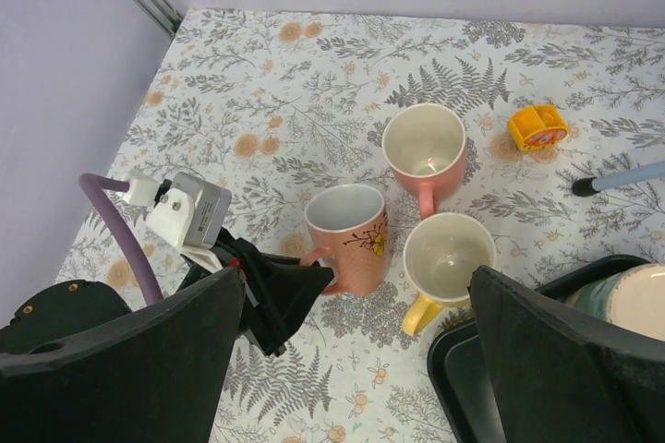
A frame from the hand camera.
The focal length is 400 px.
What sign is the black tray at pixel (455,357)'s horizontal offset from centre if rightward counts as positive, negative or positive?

positive

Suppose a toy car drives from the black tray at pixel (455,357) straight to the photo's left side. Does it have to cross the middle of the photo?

yes

